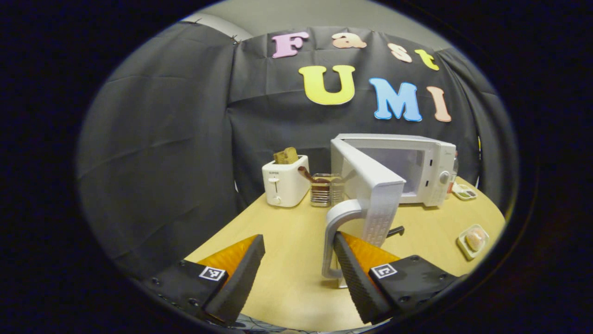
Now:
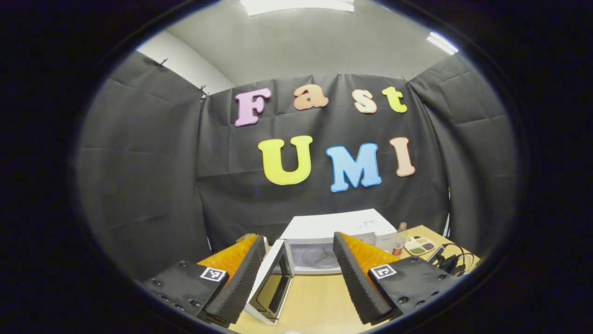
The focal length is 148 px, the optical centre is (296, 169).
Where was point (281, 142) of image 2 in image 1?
[323, 68]
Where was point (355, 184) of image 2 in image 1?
[397, 116]
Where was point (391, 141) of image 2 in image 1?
[428, 87]
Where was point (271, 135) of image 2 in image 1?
[311, 63]
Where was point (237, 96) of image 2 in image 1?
[273, 38]
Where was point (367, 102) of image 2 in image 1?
[403, 54]
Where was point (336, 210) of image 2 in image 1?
hidden
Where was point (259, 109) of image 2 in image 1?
[298, 45]
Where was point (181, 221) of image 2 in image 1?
[205, 146]
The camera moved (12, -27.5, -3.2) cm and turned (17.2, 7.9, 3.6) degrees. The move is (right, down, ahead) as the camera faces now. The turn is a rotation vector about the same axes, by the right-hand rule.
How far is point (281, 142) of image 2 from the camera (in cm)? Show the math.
Same point in image 1: (323, 68)
Lens distortion: too large to triangulate
Depth ~ 96.0 cm
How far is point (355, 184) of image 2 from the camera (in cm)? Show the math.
Same point in image 1: (397, 116)
Lens distortion: too large to triangulate
Depth ~ 89.8 cm
